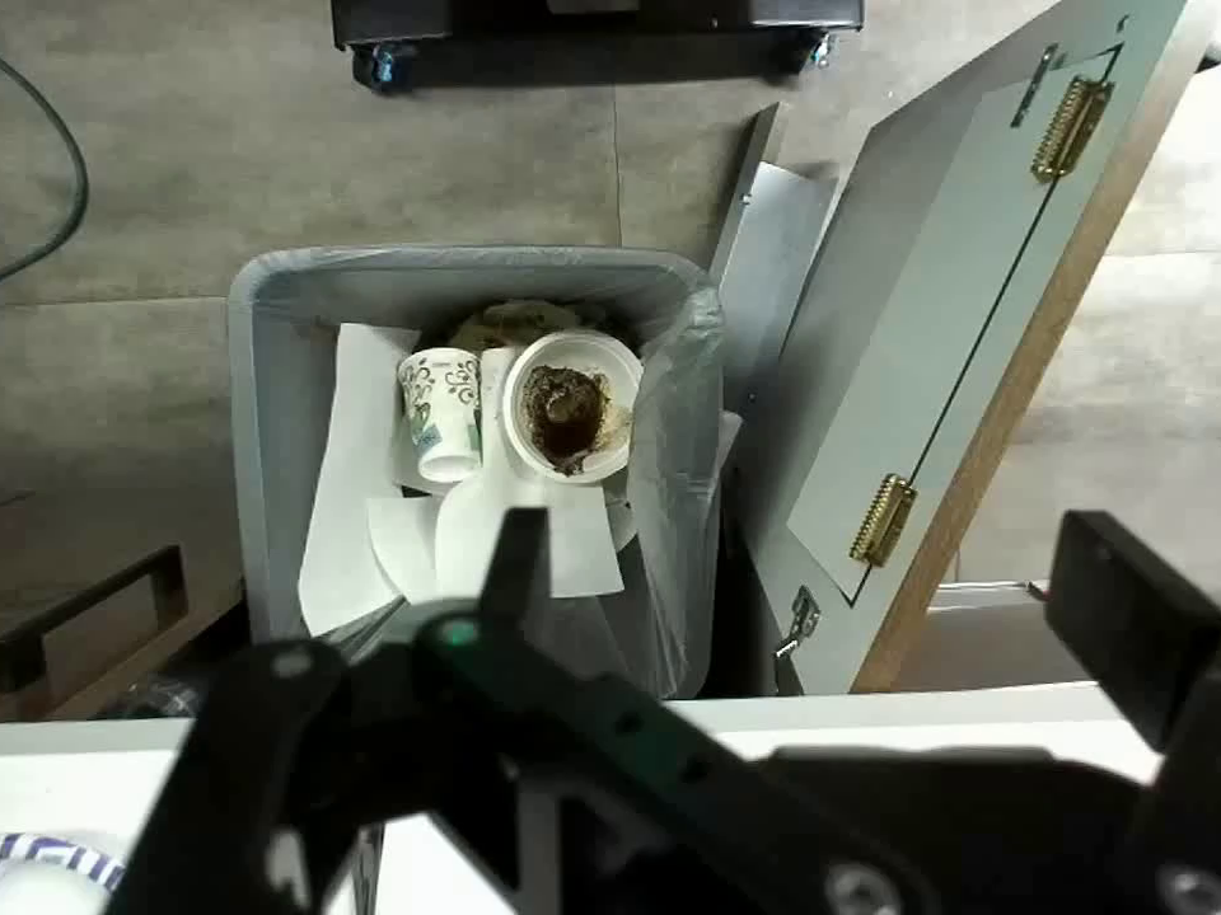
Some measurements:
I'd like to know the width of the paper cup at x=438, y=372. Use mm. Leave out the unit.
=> 71
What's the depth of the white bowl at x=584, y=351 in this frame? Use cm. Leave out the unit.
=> 97
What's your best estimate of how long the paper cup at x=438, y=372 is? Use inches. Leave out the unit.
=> 5
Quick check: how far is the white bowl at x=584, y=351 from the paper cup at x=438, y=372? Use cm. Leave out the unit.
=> 15
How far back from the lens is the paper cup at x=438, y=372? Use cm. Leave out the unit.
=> 93
